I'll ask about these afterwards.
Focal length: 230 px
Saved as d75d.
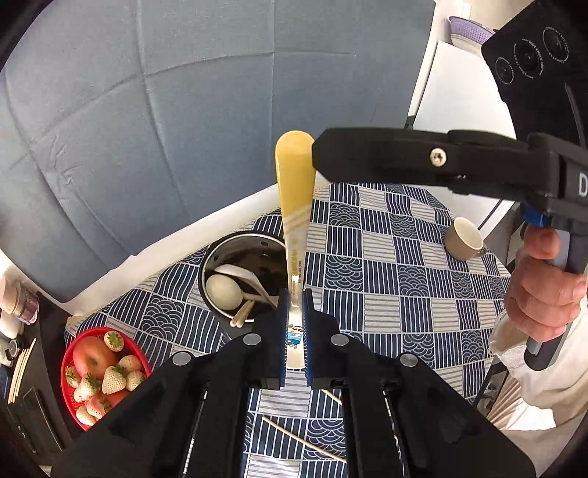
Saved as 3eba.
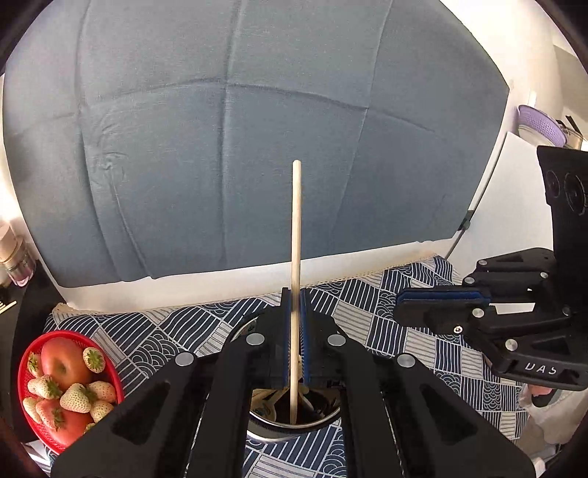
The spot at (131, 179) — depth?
23.2 centimeters
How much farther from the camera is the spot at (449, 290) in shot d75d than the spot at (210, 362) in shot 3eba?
32.4 centimeters
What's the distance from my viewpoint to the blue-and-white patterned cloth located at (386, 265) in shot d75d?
42.5 centimeters
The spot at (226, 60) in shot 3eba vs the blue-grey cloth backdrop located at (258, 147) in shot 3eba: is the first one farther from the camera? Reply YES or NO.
NO
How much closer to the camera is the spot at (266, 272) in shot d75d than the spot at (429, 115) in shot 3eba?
5.8 centimeters
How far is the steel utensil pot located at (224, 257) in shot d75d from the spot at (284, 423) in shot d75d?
24.8 centimeters
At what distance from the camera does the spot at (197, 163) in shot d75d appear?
34.7 centimeters
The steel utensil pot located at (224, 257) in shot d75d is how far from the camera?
24.3 centimeters
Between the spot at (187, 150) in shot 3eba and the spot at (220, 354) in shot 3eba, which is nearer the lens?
the spot at (220, 354) in shot 3eba
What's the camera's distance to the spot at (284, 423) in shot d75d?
24.3 centimeters
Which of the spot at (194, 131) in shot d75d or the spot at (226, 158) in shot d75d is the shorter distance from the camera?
the spot at (194, 131) in shot d75d
